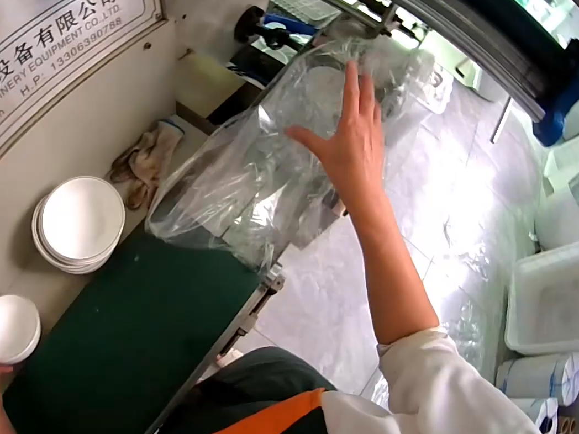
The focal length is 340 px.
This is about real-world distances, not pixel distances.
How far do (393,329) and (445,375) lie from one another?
11.7 centimetres

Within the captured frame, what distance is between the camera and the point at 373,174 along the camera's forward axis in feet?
1.181

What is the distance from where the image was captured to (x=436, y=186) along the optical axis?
5.900 ft

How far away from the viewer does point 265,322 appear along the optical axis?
133.9cm

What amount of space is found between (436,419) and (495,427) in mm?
46

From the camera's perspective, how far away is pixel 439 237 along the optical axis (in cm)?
168.2

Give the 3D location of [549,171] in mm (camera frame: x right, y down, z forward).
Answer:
(2079, -373, 2091)

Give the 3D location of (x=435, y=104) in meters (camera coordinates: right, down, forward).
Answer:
(0.757, -0.565, 1.558)

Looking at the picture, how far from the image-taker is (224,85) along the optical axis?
62.1 cm

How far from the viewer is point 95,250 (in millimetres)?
408

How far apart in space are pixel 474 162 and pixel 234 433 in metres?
2.221

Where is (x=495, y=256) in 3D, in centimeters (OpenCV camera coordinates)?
(122.0, 21.4, 171.9)

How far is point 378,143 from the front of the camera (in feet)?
1.225

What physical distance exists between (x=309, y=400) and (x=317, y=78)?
0.529m

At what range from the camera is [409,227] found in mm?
1642

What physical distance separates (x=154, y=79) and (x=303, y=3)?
175.3 cm

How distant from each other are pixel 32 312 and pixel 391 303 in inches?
19.21

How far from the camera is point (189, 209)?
49.8cm
